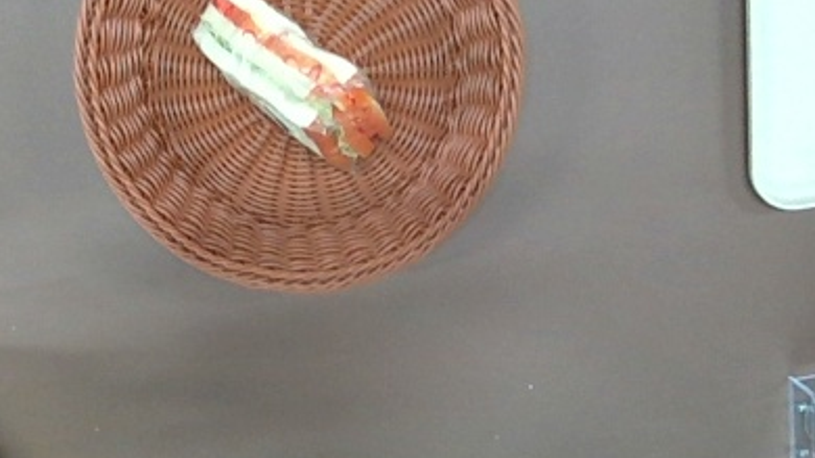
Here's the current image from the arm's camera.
How wide is the sandwich, for grasping purposes?
Answer: Close to 4.8 centimetres.
What does the sandwich measure lengthwise?
Answer: Maybe 14.4 centimetres.
